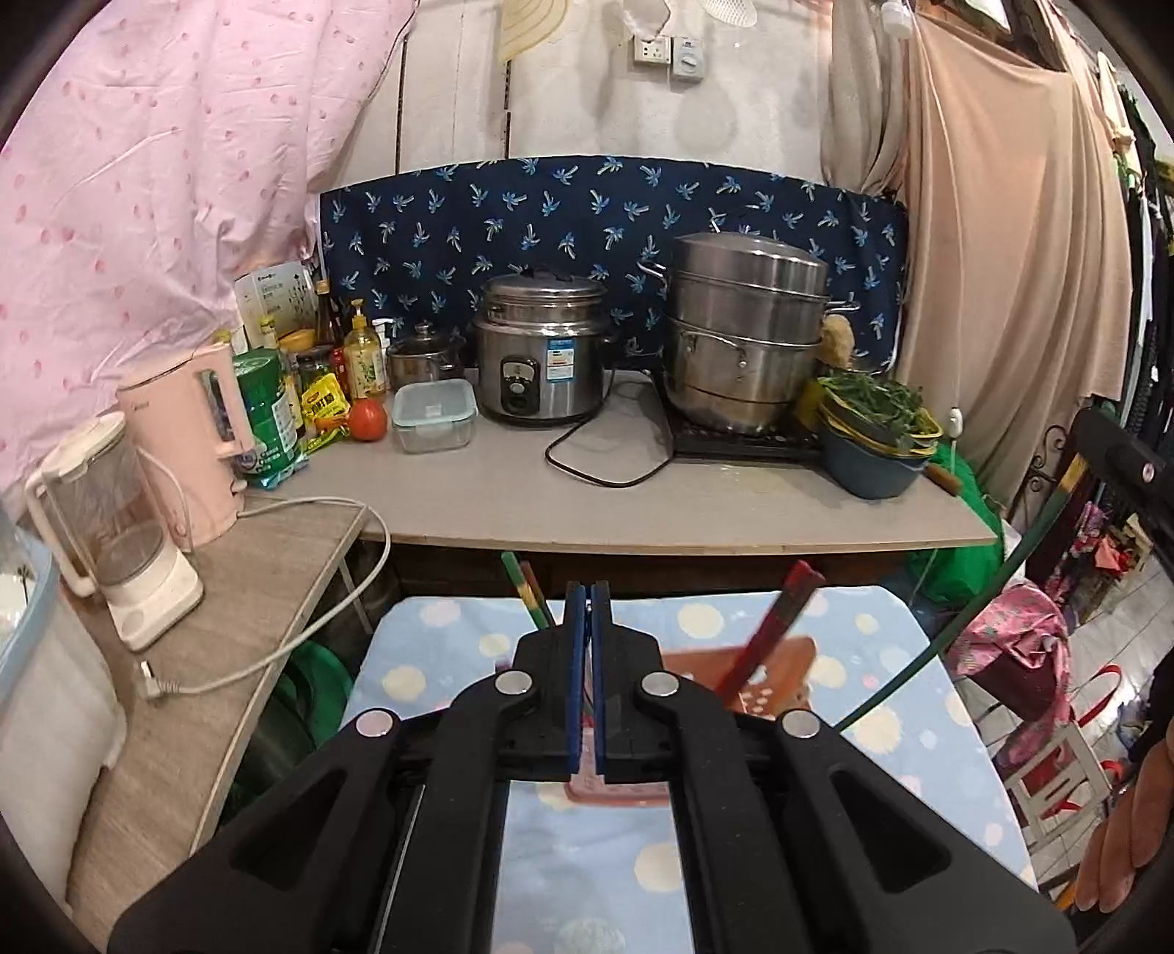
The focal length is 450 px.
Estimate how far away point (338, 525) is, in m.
0.514
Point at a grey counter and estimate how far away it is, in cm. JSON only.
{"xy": [661, 507], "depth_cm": 62.9}
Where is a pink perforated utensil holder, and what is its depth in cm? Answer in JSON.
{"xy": [789, 665], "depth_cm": 30.2}
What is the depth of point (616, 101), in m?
0.801
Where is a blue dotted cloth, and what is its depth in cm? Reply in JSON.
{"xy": [456, 661], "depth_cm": 43.7}
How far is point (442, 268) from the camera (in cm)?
93.9
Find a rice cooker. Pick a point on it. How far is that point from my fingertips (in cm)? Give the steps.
Where the fingertips would meet: at (587, 594), depth ≈ 13.1 cm
Rice cooker: at (540, 353), depth ≈ 73.7 cm
Forward = object depth - fingertip depth = 73.7 - 13.1 = 60.6 cm
Right of the fingertips ≈ -8.1 cm
Down from the fingertips ≈ -24.1 cm
Total distance = sqrt(forward^2 + right^2 + down^2) = sqrt(60.6^2 + (-8.1)^2 + (-24.1)^2) = 65.7 cm
